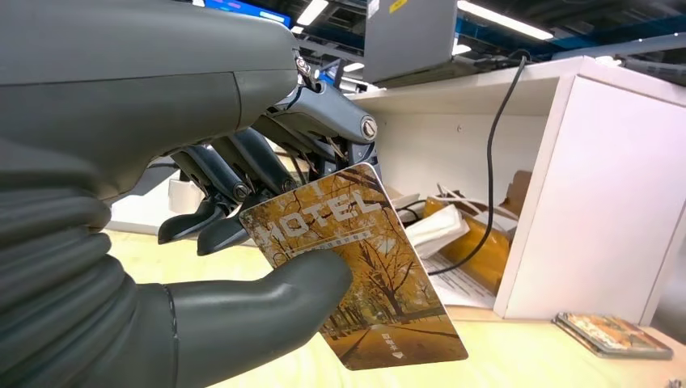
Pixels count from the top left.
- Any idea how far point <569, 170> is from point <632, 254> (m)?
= 0.13
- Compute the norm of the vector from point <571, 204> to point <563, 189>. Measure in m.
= 0.02
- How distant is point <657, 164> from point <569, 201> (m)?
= 0.10
